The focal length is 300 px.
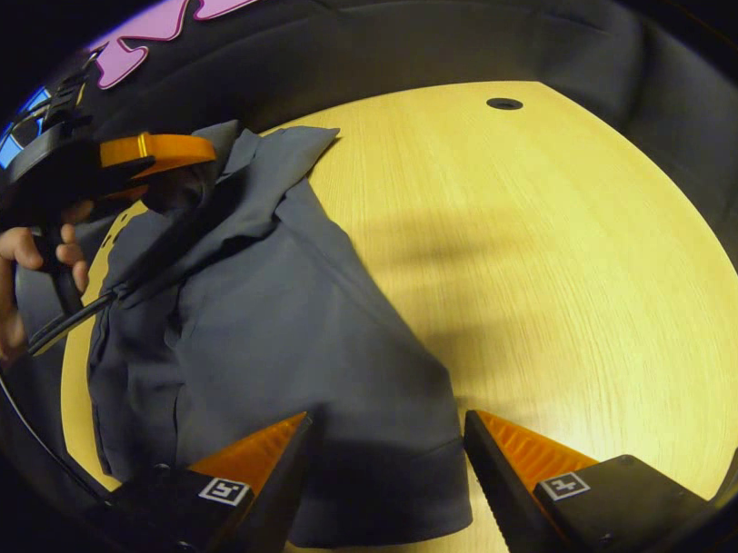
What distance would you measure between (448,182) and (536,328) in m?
0.175

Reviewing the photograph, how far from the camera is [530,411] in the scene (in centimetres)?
13.6

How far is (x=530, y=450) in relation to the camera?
0.272 feet

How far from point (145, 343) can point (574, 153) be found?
1.810 ft

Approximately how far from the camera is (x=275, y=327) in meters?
0.222

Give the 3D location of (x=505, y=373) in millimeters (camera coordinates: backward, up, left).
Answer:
(-155, -67, -84)

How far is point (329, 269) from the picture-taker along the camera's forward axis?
22.6 cm

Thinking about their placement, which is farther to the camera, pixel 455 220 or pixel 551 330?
pixel 455 220

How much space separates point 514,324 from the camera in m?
0.170

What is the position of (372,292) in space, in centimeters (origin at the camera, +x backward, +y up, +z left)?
(-20.1, -1.3, -0.2)

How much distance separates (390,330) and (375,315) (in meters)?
0.016

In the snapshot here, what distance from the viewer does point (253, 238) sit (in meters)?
0.304

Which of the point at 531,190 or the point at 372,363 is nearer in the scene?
the point at 372,363

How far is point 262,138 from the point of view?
0.466 meters

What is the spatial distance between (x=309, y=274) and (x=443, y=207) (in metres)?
0.135

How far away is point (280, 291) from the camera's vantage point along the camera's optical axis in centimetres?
24.4

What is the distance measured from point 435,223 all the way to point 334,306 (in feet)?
0.374

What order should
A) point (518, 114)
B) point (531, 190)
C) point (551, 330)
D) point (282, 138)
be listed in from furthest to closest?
point (282, 138) → point (518, 114) → point (531, 190) → point (551, 330)

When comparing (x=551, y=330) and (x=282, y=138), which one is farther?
(x=282, y=138)

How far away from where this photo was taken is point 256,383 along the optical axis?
0.195 metres

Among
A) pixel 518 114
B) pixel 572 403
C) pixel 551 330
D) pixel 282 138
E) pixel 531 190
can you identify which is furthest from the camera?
pixel 282 138

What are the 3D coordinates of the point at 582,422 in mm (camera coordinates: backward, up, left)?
(-118, -98, -128)

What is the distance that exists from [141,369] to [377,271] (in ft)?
0.841
